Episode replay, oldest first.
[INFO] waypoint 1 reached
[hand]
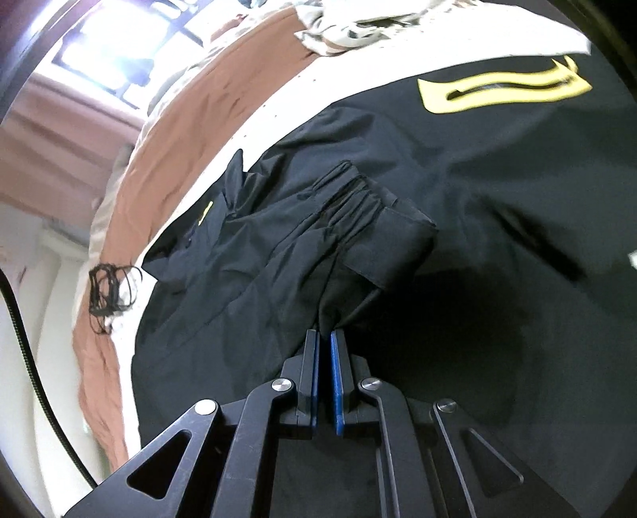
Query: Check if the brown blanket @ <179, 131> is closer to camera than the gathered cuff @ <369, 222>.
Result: No
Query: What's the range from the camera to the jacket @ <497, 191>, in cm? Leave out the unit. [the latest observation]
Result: 9.1
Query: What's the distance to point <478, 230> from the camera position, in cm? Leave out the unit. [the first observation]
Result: 10.4
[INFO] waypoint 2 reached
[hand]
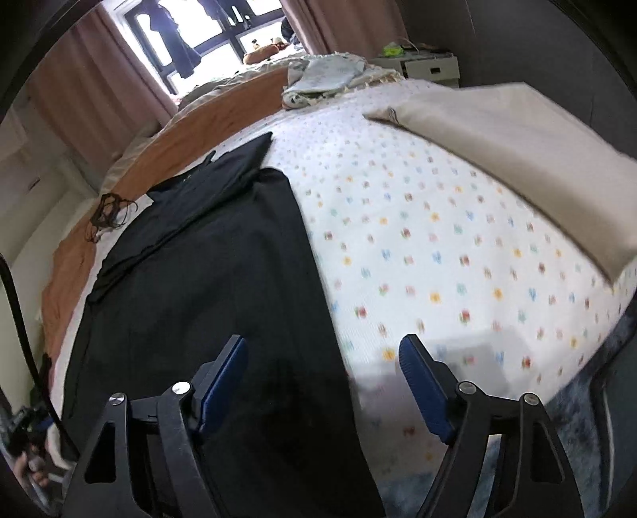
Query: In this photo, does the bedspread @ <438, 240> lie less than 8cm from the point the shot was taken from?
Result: No
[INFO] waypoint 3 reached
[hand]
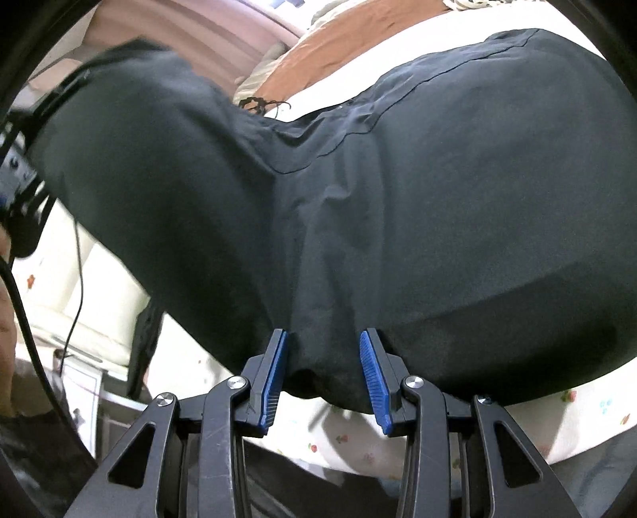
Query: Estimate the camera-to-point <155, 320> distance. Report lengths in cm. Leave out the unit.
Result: 47.2
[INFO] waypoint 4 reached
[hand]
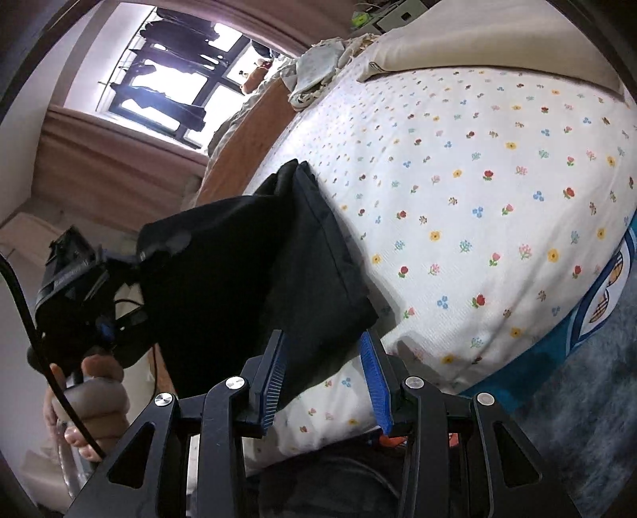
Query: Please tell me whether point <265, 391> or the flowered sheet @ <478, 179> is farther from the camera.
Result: flowered sheet @ <478, 179>
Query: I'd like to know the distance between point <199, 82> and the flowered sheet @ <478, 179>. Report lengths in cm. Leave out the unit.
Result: 265.6
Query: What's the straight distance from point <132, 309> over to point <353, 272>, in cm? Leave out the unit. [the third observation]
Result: 110.8
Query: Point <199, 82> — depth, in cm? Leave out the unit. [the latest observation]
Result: 160.4
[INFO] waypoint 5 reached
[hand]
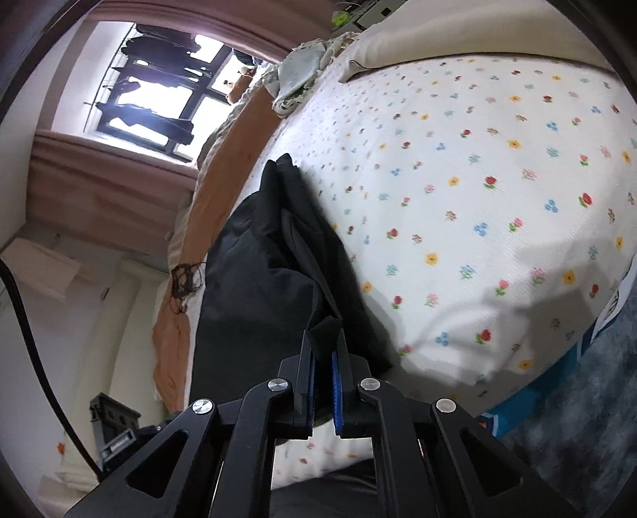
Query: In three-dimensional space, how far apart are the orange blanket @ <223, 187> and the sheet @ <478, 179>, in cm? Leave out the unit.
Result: 90.1
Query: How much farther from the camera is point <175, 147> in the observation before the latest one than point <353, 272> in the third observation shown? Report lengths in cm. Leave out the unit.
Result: 113.1
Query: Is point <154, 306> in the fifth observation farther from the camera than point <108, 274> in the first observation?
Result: Yes
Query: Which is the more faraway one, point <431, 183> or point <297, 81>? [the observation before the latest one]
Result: point <297, 81>
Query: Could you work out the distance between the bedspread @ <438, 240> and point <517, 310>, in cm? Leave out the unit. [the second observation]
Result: 7.6
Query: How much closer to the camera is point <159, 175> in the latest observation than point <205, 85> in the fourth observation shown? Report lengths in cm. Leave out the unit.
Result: 35.4
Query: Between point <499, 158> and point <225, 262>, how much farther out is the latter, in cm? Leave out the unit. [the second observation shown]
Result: 6.8
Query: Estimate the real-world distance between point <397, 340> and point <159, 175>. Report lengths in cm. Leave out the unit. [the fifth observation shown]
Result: 177.4
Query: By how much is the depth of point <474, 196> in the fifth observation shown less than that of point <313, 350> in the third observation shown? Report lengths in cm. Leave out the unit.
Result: 2.8
